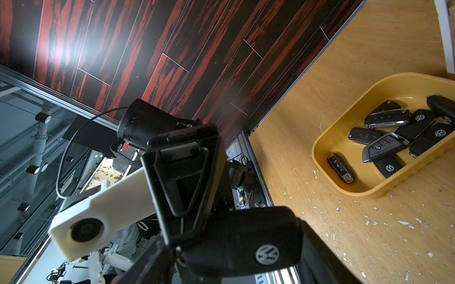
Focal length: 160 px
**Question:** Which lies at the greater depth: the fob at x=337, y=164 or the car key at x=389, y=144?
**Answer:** the fob

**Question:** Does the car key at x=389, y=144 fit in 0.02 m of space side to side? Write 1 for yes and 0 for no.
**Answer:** 0

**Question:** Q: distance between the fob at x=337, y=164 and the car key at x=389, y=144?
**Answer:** 0.102 m

